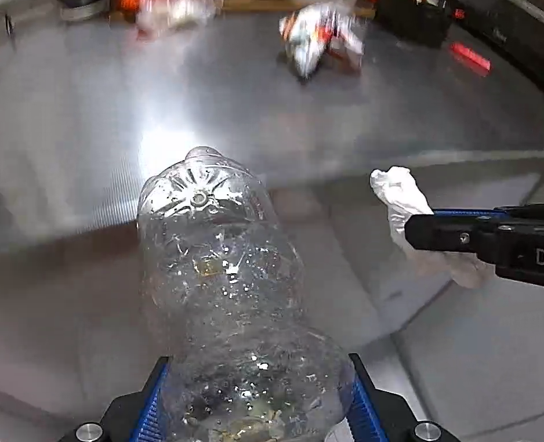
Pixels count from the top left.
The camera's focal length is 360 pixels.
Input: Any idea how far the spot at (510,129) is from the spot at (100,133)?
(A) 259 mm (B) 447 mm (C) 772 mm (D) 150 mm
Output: B
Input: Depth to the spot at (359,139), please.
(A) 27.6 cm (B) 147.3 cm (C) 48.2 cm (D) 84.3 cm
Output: A
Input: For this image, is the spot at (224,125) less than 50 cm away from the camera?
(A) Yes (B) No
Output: A
